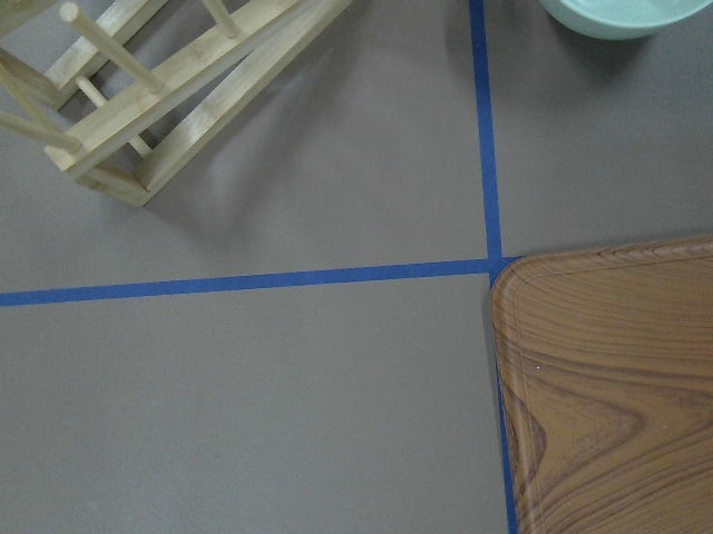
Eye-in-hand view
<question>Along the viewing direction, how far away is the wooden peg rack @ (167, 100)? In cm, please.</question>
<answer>Somewhere near 30.7 centimetres.</answer>
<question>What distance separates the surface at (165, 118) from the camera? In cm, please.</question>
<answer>38.7 centimetres from the camera.</answer>
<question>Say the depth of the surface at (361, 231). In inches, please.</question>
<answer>The camera is 14.6 inches from the surface at (361, 231).</answer>
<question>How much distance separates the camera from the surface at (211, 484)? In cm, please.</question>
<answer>The surface at (211, 484) sits about 37.2 centimetres away.</answer>
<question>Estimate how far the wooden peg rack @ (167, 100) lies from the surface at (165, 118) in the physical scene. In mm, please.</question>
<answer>Best guess: 87 millimetres.</answer>
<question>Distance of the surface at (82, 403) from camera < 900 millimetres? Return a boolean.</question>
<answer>true</answer>
